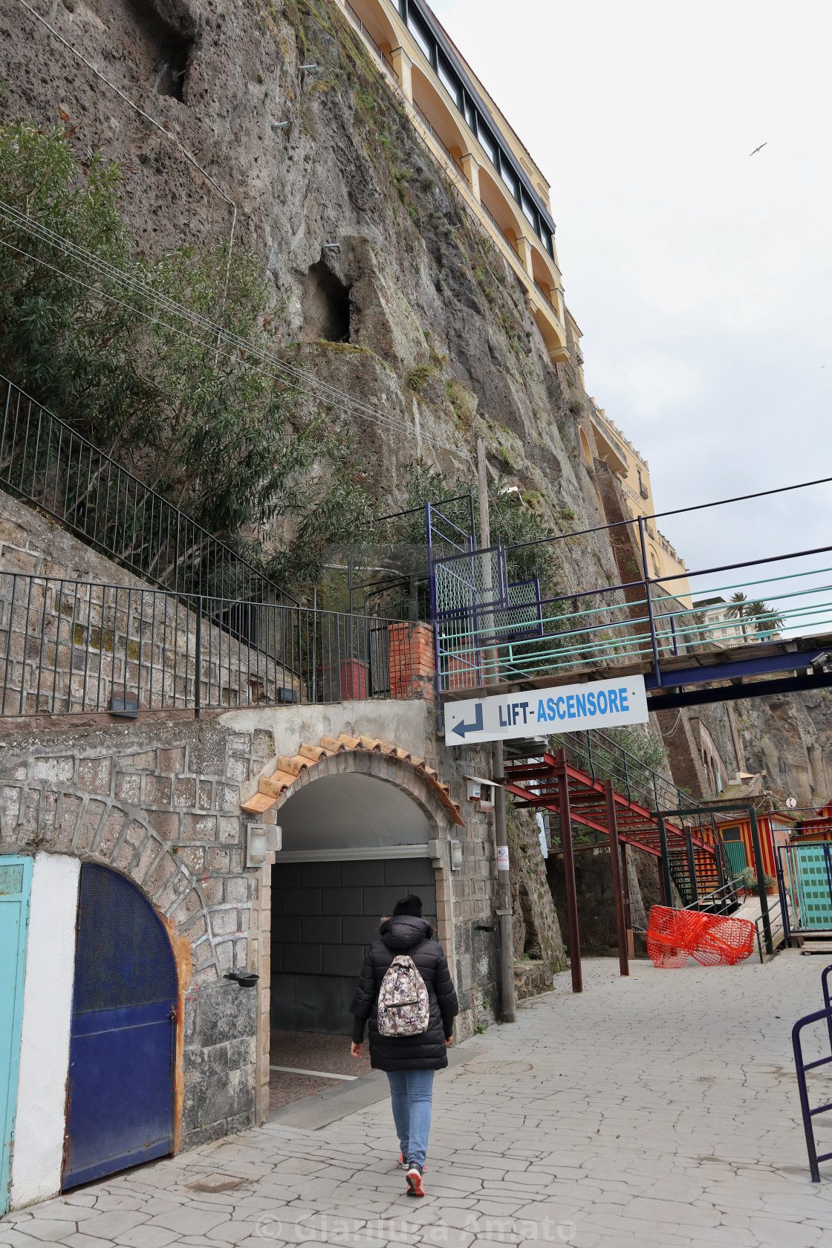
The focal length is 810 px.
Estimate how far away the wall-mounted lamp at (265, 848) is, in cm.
632.8
